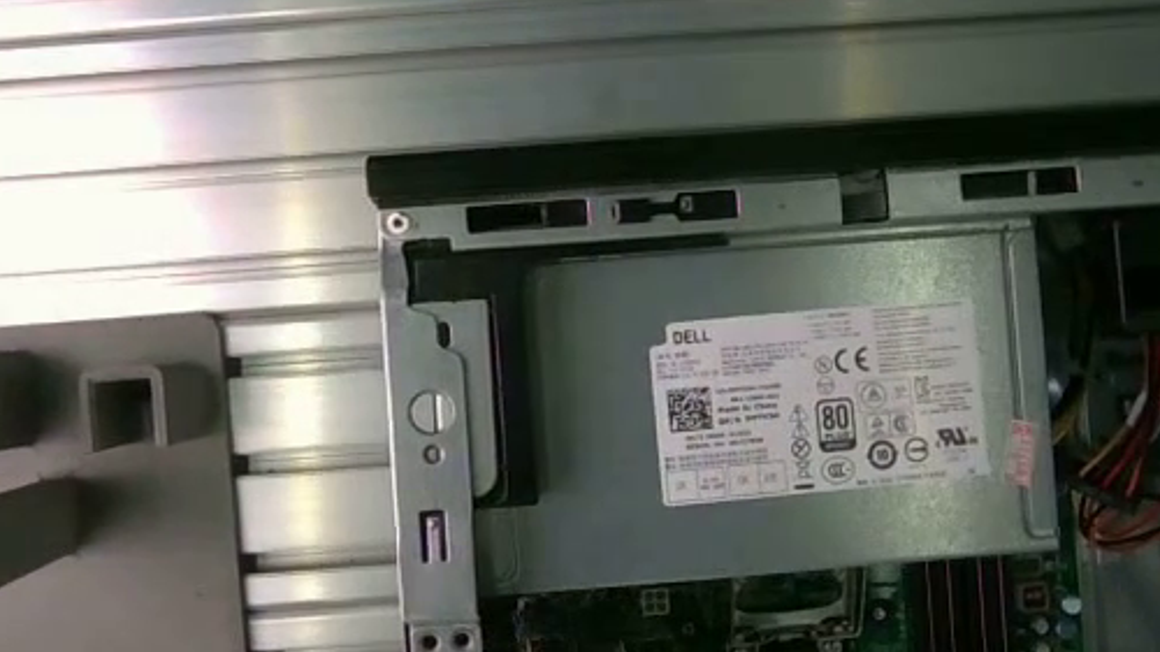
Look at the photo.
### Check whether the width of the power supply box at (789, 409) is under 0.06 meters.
nope

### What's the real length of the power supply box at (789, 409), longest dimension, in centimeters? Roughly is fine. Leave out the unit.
12

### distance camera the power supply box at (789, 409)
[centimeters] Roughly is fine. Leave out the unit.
21

